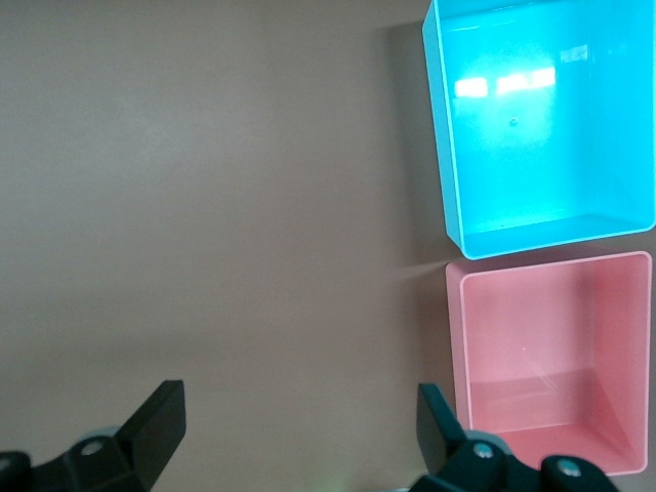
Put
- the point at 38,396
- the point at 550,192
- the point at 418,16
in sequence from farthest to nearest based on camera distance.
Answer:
the point at 38,396
the point at 550,192
the point at 418,16

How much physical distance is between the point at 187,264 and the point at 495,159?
1.571 ft

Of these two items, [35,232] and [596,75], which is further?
[35,232]

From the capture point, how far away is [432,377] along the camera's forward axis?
2.087 feet

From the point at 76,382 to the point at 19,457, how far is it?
0.636 meters

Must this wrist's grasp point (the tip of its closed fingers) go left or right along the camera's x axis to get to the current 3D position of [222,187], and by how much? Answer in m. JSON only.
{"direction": "left", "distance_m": 0.145}

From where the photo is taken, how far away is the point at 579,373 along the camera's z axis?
0.634 meters

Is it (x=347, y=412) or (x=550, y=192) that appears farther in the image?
(x=347, y=412)

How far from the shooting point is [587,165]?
0.564 metres

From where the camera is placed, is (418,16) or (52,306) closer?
(418,16)

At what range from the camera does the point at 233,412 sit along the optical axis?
647 millimetres

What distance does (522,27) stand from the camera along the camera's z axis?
0.532 metres

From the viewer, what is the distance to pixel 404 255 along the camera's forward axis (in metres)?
0.596

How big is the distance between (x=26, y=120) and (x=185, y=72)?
0.779ft

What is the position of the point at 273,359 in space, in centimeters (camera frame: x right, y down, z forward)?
(-9.1, 17.7, 62.8)

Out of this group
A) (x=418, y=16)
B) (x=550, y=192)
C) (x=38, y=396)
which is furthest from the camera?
(x=38, y=396)

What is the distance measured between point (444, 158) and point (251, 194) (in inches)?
10.75

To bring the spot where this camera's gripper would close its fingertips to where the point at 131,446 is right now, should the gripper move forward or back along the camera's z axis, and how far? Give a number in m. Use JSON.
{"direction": "back", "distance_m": 0.051}

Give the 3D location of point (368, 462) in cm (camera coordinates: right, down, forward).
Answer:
(6.4, 36.4, 66.7)

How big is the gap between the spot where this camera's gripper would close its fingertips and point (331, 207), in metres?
0.434

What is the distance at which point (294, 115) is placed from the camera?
554 mm

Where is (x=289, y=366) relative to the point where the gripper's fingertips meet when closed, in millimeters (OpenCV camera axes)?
(-54, 129, 467)

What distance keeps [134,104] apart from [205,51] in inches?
4.86

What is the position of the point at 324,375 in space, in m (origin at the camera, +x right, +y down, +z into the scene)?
(-0.010, 0.205, 0.634)

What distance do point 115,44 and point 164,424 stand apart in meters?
0.576

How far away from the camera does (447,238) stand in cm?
59.1

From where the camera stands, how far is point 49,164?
1.858ft
